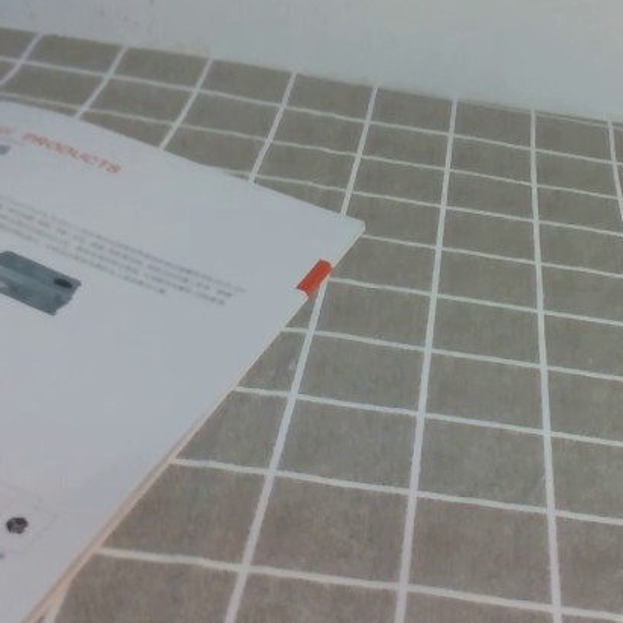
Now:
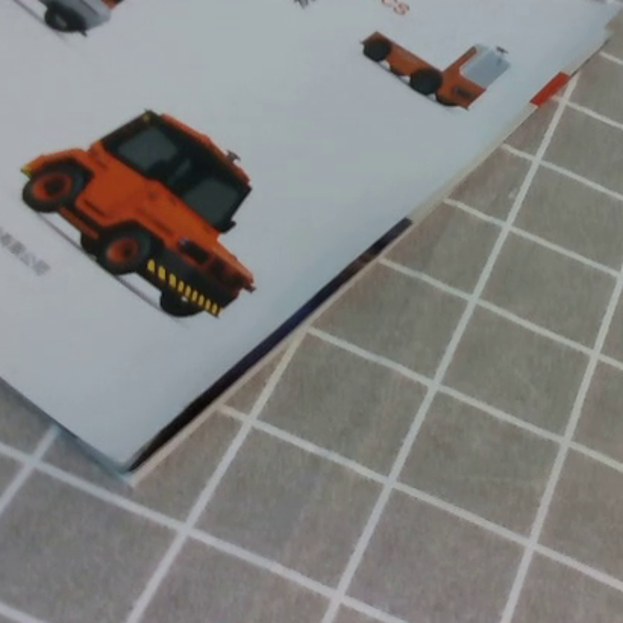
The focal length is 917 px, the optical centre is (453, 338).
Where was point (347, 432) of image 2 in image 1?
out of view
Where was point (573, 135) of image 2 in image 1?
[341, 304]
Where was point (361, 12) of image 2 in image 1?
[101, 244]
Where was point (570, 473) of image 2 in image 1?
[415, 618]
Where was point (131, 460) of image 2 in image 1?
out of view
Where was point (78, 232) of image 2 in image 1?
out of view
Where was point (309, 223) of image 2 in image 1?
[72, 442]
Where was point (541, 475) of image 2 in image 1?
out of view
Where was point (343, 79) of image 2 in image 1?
[90, 303]
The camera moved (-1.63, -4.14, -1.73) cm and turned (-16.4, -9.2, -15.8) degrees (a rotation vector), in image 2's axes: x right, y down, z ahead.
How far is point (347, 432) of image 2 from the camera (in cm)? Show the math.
Same point in image 1: out of view, so can't triangulate
Estimated depth: about 29.3 cm
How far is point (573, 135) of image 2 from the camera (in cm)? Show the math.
Same point in image 1: (341, 304)
Lens distortion: small
Corrected for the turn = (341, 304) rotated by (16.4, 9.2, 15.8) degrees = (538, 24)
Parallax in y = 24 - 135 = -111 px
Pixels from centre = 24 - 338 = -314 px
Depth = (focal length * move down - pixels from centre * move ahead) / parallax = (917 * (-4.14) - (-314) * (-1.73)) / (-111) = (-3796.38 - 543.22) / (-111) = -4339.6 / (-111) = 39.1 cm
